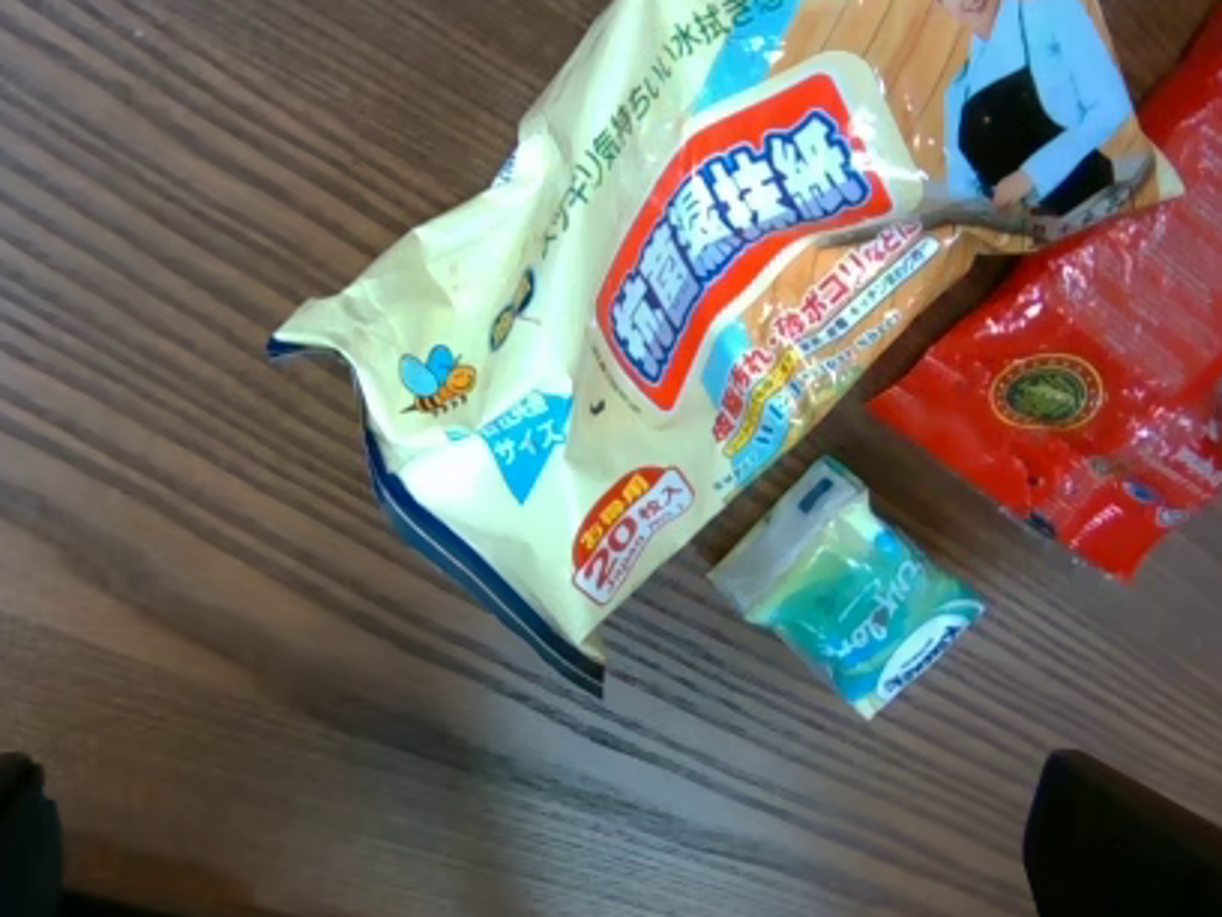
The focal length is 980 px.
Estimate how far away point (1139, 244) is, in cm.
25.4
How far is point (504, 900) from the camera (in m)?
0.33
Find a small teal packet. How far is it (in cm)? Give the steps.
Position in the image: (843, 594)
Opposite edges: (793, 646), (902, 534)
Size in pixels = √((902 − 793)² + (646 − 534)²) = 156 px
Real size ≈ 4.4 cm
Depth = focal length × real size / size in pixels = 980 × 4.4 / 156 = 27.6 cm
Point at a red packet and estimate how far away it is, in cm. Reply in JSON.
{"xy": [1157, 277], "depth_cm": 25.6}
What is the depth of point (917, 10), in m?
0.20
